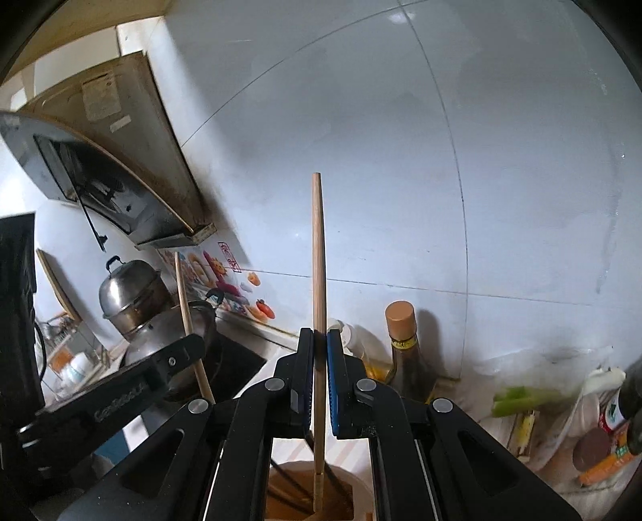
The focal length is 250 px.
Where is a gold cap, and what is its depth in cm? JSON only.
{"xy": [400, 314], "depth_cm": 25.3}
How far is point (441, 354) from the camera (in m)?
0.326
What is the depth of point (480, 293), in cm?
23.3
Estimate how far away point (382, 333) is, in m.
0.376
